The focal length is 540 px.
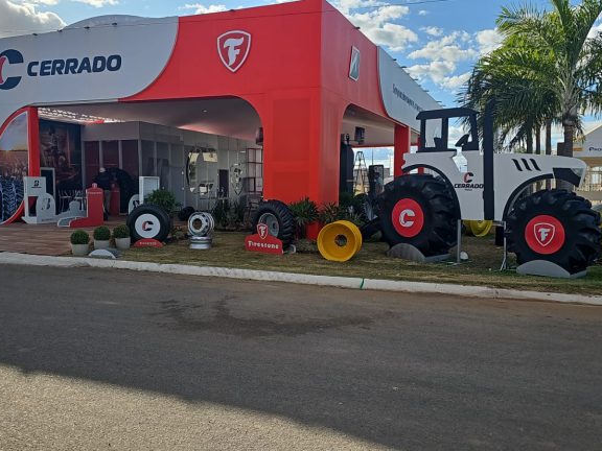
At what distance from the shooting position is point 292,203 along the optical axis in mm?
12707

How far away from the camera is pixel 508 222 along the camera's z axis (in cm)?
911

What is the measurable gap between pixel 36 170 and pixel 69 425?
14.8 meters

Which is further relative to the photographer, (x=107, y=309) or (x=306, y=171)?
(x=306, y=171)

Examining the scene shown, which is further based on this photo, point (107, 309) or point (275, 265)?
point (275, 265)

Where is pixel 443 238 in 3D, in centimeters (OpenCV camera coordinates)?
(261, 24, 1003)

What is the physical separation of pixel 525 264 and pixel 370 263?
258cm

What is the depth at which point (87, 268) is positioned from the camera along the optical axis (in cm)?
968

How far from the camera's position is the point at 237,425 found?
3.54 metres

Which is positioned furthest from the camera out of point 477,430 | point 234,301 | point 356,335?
point 234,301

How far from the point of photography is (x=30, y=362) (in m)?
4.62

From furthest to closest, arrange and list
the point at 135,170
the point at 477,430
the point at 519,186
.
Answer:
the point at 135,170 > the point at 519,186 > the point at 477,430

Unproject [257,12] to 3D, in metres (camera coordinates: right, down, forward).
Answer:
(-1.06, -5.19, 13.07)

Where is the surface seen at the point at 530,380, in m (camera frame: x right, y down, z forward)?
(1.85, 1.25, 4.45)

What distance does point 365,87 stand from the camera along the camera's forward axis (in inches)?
621

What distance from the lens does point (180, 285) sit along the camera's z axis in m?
8.23

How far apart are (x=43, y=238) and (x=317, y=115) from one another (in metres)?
7.11

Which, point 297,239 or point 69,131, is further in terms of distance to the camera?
point 69,131

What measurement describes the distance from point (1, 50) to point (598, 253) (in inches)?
652

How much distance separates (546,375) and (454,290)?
328 centimetres

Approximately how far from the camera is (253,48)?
13132mm

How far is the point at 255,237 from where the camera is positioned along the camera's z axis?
11.3 metres

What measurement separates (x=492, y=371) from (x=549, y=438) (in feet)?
3.87
